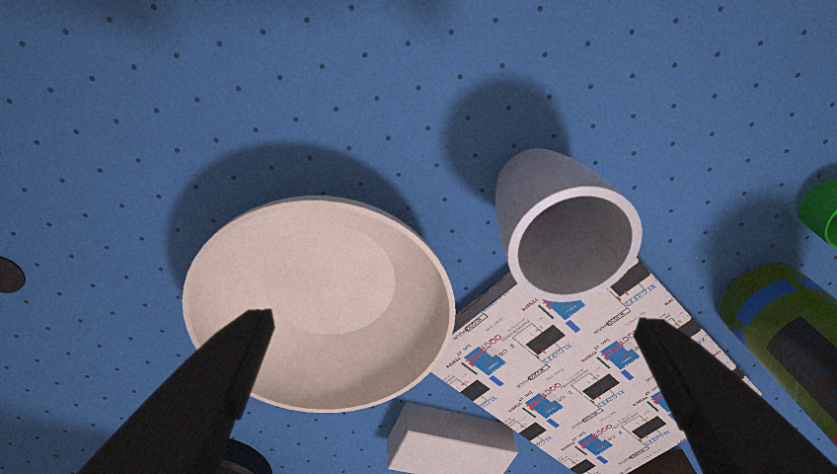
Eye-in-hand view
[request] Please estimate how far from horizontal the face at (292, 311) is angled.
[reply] 0°.
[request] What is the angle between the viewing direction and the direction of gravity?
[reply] 30°.
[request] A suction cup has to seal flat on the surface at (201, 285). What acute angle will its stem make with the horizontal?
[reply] 26°.
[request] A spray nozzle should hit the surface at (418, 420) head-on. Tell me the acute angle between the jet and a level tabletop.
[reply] 0°.
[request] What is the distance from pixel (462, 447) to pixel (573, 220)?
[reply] 177 millimetres.
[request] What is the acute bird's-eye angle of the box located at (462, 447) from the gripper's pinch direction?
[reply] 20°.
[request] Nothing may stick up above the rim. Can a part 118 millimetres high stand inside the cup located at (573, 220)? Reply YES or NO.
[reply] NO.
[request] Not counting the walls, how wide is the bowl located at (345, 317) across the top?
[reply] 133 millimetres.
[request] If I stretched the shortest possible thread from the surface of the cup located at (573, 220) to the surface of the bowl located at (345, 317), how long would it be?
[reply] 32 millimetres.
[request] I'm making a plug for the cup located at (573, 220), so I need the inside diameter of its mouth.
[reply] 49 millimetres.
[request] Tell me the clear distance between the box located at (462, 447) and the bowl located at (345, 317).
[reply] 45 millimetres.
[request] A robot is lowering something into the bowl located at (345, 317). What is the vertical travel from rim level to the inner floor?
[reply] 34 millimetres.
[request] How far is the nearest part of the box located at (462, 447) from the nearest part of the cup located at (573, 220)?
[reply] 150 millimetres.
